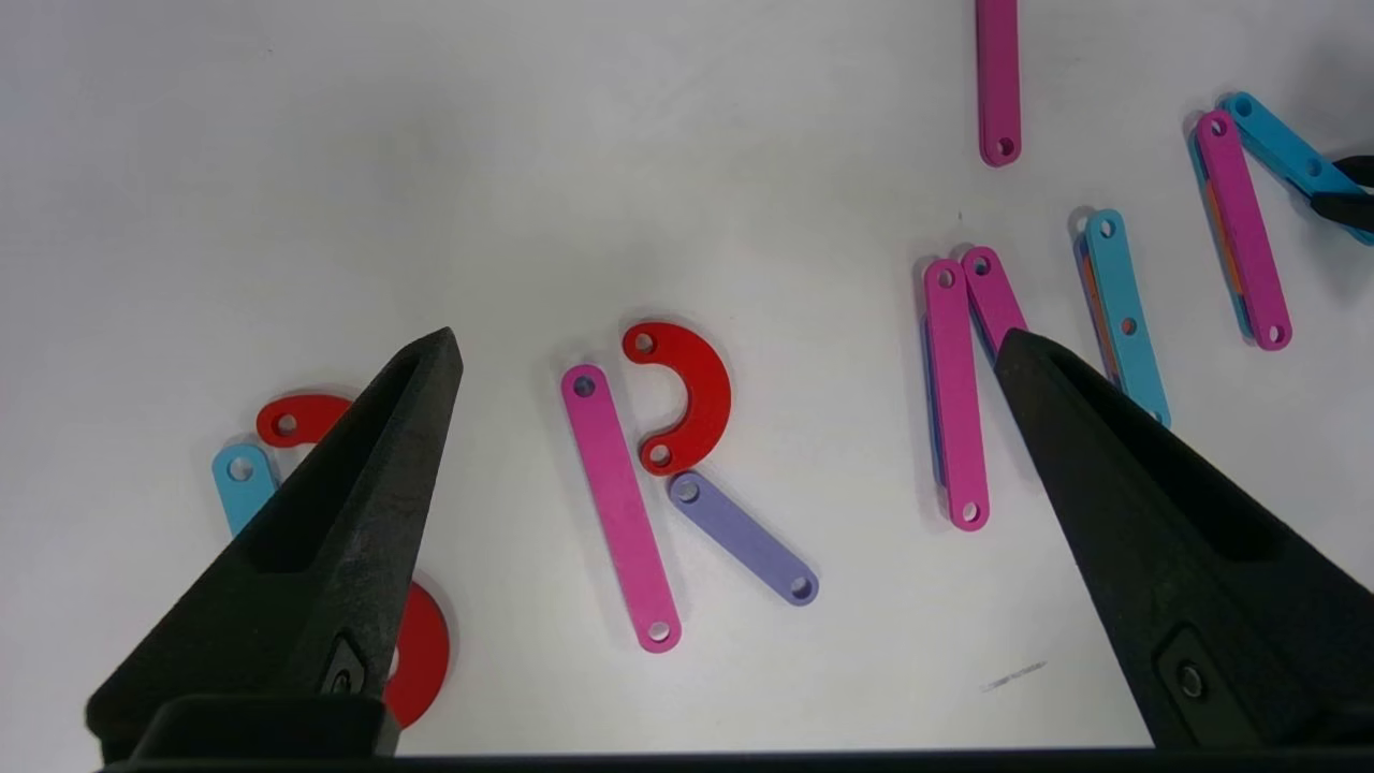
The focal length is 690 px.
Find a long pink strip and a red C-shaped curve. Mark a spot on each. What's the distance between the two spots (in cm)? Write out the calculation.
Long pink strip: at (1218, 137), depth ≈ 35.7 cm
Red C-shaped curve: at (660, 341), depth ≈ 30.9 cm
Offset across the image ≈ 31.0 cm
Depth offset = 35.7 - 30.9 = 4.8 cm
Total distance = √(offset across the image² + depth offset²) = √(31.0² + 4.8²) = 31.4 cm
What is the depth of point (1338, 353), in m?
0.378
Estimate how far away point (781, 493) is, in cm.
32.5
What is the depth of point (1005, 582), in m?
0.346
